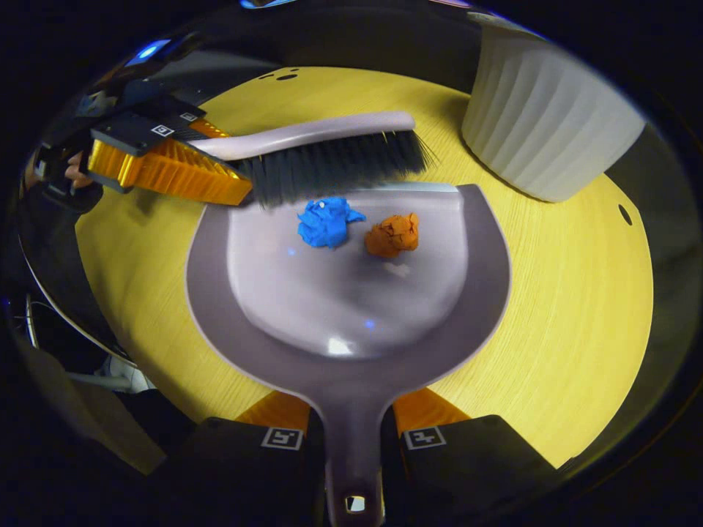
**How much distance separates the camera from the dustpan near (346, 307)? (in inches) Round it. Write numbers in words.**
six inches

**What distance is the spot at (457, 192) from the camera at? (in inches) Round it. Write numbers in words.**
seven inches

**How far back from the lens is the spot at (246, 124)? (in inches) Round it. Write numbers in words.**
eleven inches

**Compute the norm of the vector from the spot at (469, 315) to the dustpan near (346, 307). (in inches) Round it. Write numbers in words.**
three inches

